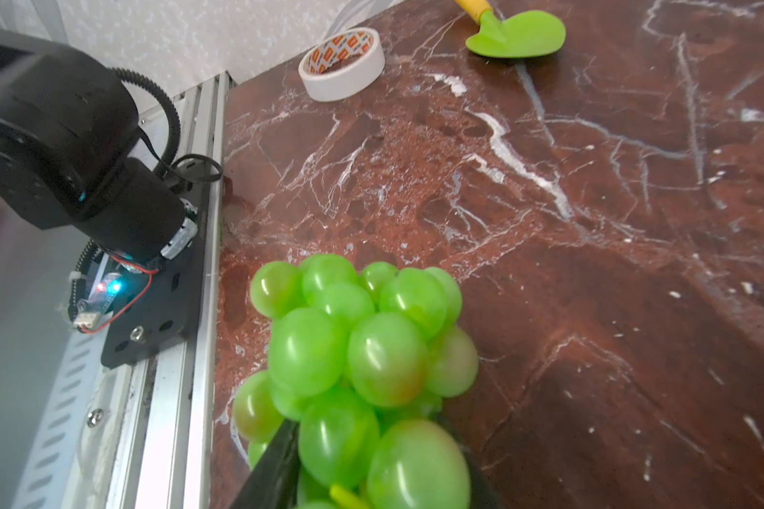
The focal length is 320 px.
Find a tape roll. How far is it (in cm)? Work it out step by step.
Location: (331, 84)
Edge pixels: (303, 82), (382, 48)
Size in the image = √((382 − 303)² + (82 − 48)²) = 86 px
Real size ≈ 8.7 cm
Distance = focal length × real size / size in the image = 320 × 8.7 / 86 = 32.4 cm
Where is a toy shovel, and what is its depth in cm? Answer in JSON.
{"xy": [529, 34], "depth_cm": 28.5}
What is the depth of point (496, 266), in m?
0.18
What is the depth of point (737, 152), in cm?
17.4
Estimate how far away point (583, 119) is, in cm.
22.1
